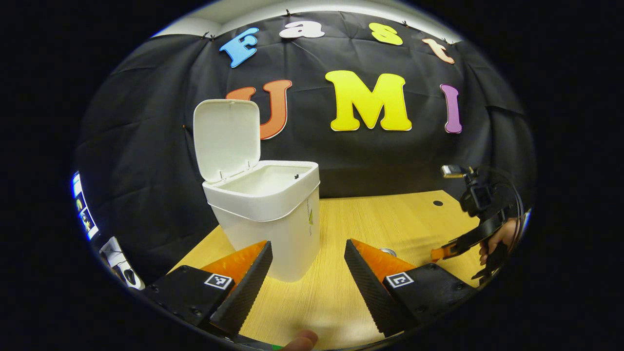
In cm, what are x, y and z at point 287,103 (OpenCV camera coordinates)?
(-9.0, -34.3, 54.0)

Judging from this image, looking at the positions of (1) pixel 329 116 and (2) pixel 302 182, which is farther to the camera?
(1) pixel 329 116

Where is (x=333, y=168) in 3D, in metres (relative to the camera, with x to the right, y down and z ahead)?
(0.089, -0.052, 0.609)

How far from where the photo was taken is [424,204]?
567mm

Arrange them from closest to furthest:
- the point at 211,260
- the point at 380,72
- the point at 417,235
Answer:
the point at 211,260
the point at 417,235
the point at 380,72

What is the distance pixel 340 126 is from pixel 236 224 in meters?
0.497

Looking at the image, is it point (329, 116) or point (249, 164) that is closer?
point (249, 164)

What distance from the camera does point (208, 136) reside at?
0.795ft

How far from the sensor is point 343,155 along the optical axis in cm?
58.6

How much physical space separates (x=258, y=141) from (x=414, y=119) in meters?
0.604

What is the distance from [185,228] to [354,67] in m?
1.172

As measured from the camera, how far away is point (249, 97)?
54.1cm

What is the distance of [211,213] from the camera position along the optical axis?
73.1cm

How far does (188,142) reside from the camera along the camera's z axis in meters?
0.600

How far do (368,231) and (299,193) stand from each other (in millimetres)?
346

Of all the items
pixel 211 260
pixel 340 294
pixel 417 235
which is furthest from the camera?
pixel 417 235

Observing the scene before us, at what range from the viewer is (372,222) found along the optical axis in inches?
20.24

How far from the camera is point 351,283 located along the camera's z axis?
0.280 meters

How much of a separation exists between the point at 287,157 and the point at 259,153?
217mm

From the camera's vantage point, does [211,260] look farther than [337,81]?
No

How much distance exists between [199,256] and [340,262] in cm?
42.6

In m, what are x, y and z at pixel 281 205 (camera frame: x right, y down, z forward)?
(-0.041, 0.040, 0.208)

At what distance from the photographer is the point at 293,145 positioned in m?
0.588
